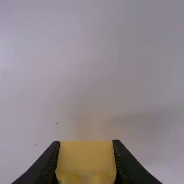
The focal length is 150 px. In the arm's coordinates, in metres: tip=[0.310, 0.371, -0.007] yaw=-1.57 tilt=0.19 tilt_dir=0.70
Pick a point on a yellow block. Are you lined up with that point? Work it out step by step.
Yellow block: at (86, 157)
Where the gripper would land: (87, 148)
Offset right in the image ≈ 0.001 m
Offset up in the image ≈ 0.005 m, after correcting for the viewing angle (in raw pixels, the point is below the landing spot)
Image right, in the arm's axes = (cos(yaw), sin(yaw)) = (cos(-1.57), sin(-1.57)) = (0.001, -1.000)
Image up, in the arm's axes = (-sin(yaw), cos(yaw)) = (1.000, 0.001)
Move = offset right × image right + offset up × image up = 0.001 × (0.001, -1.000) + 0.005 × (1.000, 0.001) = (0.005, -0.001) m
Goal = tip + move = (0.310, 0.371) + (0.005, -0.001) = (0.315, 0.370) m
Distance to move = √(0.005² + (-0.001)²) = 0.005 m
Lined up (within 0.02 m)? 0.005 < 0.02, so yes
